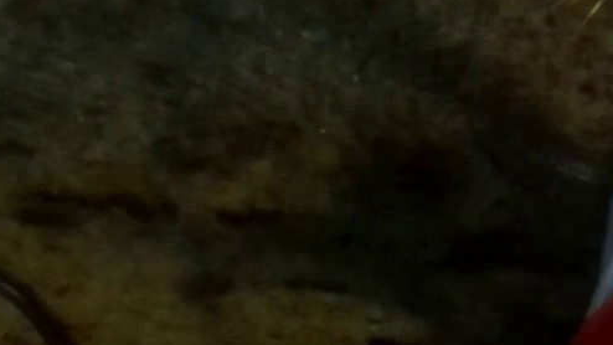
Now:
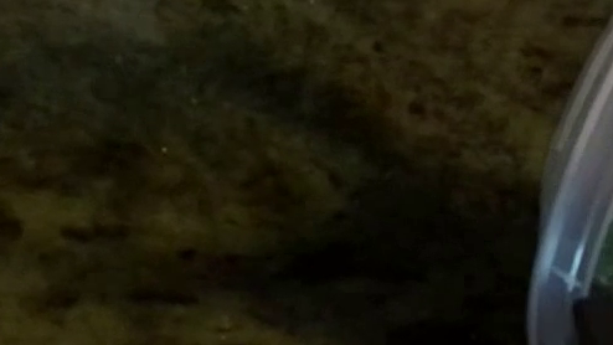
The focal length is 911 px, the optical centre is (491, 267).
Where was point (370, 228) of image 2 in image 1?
[530, 216]
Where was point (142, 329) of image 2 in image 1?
[292, 317]
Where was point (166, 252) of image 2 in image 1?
[320, 238]
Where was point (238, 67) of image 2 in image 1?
[402, 42]
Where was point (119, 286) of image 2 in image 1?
[272, 272]
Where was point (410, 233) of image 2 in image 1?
[571, 222]
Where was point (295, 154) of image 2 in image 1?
[457, 136]
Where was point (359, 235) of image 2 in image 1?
[518, 223]
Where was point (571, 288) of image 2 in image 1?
moved
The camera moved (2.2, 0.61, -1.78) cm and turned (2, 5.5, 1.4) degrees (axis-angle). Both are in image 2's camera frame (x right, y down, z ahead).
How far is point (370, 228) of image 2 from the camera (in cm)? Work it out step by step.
Same point in image 1: (530, 216)
Lens distortion: small
Corrected for the turn = (530, 216) rotated by (-2, -5.5, -1.4) degrees = (442, 248)
Disparity in x = 442 - 370 = 72 px
Pixels from centre = 442 - 491 = -49 px
Depth = (focal length * move right - pixels from centre * move ahead) / disparity = (911 * 2.2 - (-49) * (-1.78)) / 72 = (2004.2 - 87.22) / 72 = 1916.98 / 72 = 26.6 cm
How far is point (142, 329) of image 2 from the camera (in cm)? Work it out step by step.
Same point in image 1: (292, 317)
Lens distortion: small
Corrected for the turn = (292, 317) rotated by (-2, -5.5, -1.4) degrees = (199, 357)
Disparity in x = 199 - 142 = 57 px
Pixels from centre = 199 - 491 = -292 px
Depth = (focal length * move right - pixels from centre * move ahead) / disparity = (911 * 2.2 - (-292) * (-1.78)) / 57 = (2004.2 - 519.76) / 57 = 1484.44 / 57 = 26.0 cm
